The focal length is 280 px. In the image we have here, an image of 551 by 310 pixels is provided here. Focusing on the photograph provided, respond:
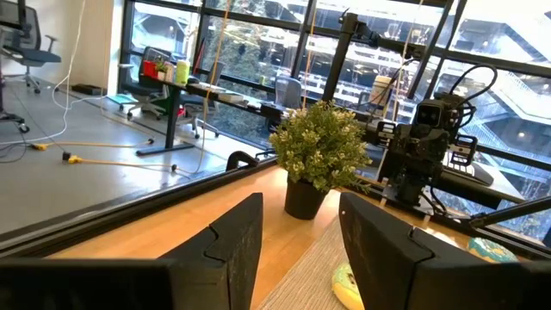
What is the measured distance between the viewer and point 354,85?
3240mm

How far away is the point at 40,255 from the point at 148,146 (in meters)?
3.35

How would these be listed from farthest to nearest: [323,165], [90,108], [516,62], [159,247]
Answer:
[90,108] → [516,62] → [323,165] → [159,247]

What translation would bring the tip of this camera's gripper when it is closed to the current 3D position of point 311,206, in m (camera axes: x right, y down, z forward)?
(0.052, 0.071, 0.415)

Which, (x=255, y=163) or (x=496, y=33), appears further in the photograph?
(x=496, y=33)

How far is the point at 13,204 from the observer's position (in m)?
1.84

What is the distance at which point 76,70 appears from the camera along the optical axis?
15.152 feet

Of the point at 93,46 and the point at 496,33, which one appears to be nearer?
the point at 496,33

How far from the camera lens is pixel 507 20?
255.8cm

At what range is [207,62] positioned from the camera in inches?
165.25

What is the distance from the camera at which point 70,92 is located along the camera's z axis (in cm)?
470.3

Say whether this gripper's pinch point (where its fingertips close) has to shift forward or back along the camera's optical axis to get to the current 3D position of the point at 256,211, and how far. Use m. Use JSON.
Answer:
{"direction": "back", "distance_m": 0.023}

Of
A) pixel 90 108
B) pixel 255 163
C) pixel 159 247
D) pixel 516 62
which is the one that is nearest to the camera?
pixel 159 247

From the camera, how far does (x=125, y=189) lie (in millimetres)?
2353

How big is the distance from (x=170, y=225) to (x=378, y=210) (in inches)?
15.72

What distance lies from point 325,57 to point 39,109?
3854 mm

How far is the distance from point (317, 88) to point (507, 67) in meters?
1.92

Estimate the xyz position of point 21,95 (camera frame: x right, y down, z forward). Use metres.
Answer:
(-3.784, -0.931, 4.072)

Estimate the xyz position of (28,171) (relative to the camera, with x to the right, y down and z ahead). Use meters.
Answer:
(-2.046, 0.111, 2.260)

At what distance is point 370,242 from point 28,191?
2.68m

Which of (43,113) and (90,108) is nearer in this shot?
(43,113)

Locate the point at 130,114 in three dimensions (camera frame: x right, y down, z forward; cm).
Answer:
(-240.6, -71.8, 451.1)

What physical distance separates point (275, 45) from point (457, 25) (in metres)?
2.08

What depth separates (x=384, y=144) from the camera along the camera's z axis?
2.006ft

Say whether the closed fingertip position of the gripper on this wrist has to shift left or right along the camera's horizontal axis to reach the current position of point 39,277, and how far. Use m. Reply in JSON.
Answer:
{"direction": "left", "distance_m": 0.041}

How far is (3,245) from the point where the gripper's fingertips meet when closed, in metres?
0.35

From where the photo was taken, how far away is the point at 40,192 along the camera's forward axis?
6.672 feet
